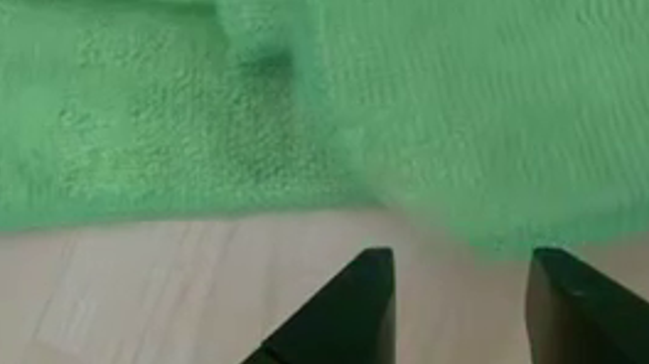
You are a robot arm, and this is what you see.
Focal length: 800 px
What depth would a depth sensor at the camera report for the spot at (293, 215)? approximately 17.2cm
Can you tell how far the spot at (583, 316) is from the camera? approximately 8.0cm
Looking at this photo, would you say the spot at (239, 106) is nearer to the camera than the spot at (529, 15)? no
How far apart are the spot at (480, 124) and the spot at (583, 316) in real space, point to point? approximately 7.3cm
what depth is the spot at (480, 124) at approximately 14.9cm
Given 10cm, is the spot at (401, 134) nearer the camera than that? no
